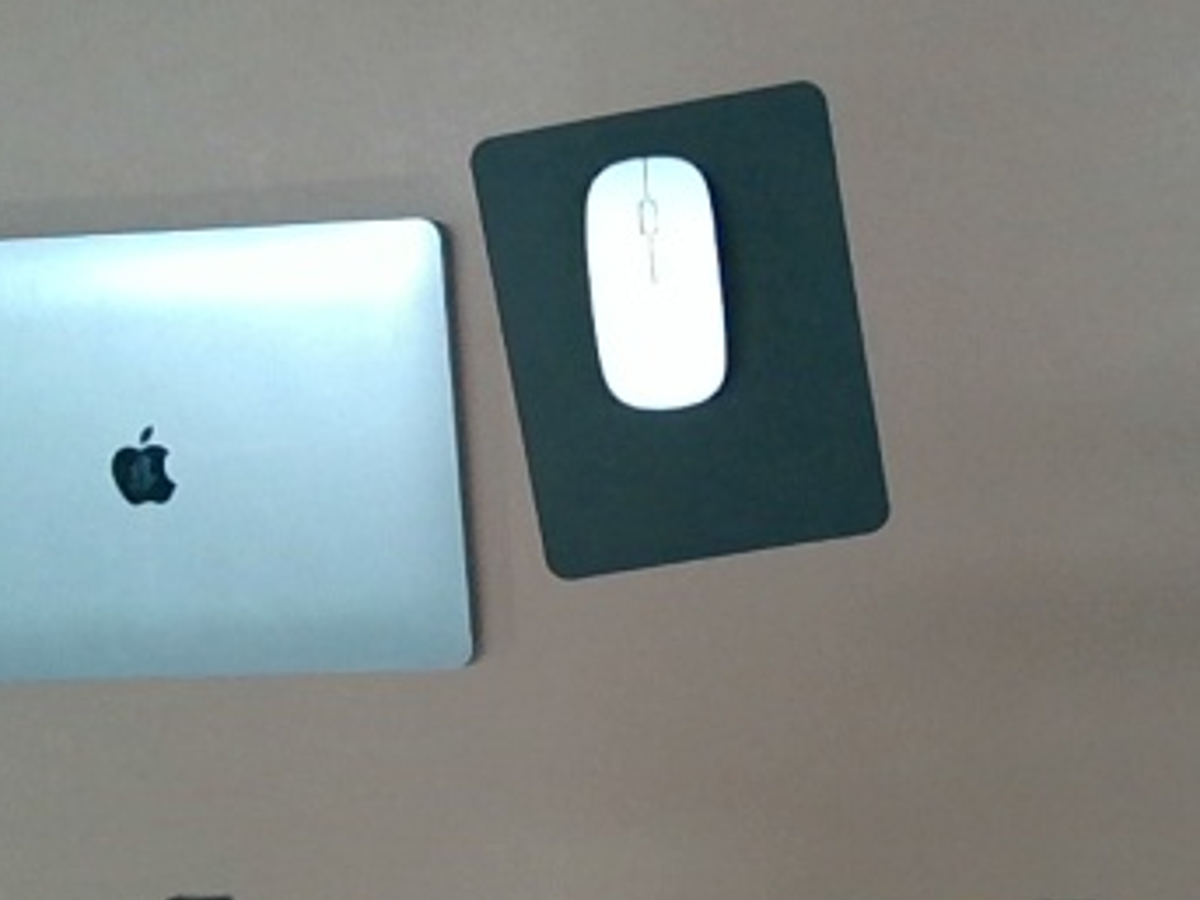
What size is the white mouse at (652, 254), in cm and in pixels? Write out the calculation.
True size ~ 11.2 cm
Endpoints: (644, 158), (666, 409)
Size in pixels = sqrt((666 - 644)**2 + (409 - 158)**2) = 252 px
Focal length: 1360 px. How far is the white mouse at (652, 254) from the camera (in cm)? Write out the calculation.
Depth = focal length * true size / size in pixels = 1360 * 11.2 / 252 = 60.4 cm
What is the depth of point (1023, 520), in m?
0.633
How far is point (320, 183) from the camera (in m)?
0.622
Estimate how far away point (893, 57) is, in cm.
60.5
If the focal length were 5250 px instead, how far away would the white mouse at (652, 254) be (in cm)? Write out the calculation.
Depth = focal length * true size / size in pixels = 5250 * 11.2 / 252 = 233.3 cm
